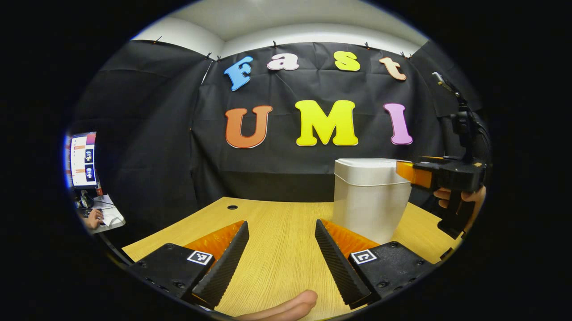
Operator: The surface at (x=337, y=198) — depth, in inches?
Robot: approx. 14.1 inches
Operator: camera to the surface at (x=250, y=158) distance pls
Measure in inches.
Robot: approx. 28.8 inches
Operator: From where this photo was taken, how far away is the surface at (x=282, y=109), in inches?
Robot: approx. 28.6 inches
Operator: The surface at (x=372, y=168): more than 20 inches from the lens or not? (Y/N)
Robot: N
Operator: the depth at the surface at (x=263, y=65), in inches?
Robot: approx. 28.9 inches
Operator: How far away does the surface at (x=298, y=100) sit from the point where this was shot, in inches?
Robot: approx. 28.1 inches
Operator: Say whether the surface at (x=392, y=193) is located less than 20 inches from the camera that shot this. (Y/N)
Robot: Y
